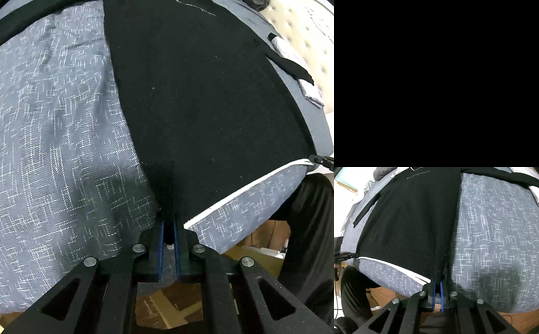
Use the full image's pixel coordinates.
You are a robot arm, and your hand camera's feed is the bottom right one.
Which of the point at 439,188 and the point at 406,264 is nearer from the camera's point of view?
the point at 406,264

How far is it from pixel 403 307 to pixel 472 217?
173 millimetres

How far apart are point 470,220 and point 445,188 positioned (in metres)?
0.132

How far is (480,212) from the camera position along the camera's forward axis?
14.0 cm

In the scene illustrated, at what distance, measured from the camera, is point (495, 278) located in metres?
0.098

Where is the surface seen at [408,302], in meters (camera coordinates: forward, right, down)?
(0.063, -0.025, 0.046)

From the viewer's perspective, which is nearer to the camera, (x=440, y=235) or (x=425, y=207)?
(x=440, y=235)

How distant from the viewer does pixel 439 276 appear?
11.3 cm

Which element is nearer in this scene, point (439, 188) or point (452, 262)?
point (452, 262)

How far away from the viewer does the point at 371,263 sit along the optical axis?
0.727 feet

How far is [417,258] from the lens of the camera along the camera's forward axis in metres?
0.152

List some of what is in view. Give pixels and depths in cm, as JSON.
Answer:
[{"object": "blue-grey patterned bedcover", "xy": [500, 237], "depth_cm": 11.2}]

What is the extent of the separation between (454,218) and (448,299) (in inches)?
5.52

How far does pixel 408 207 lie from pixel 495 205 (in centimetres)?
22.2

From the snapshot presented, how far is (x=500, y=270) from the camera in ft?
0.319

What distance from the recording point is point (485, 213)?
0.136 meters

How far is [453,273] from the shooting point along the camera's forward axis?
12.7 centimetres

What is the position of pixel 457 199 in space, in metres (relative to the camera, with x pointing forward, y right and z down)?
(0.173, 0.049, -0.121)
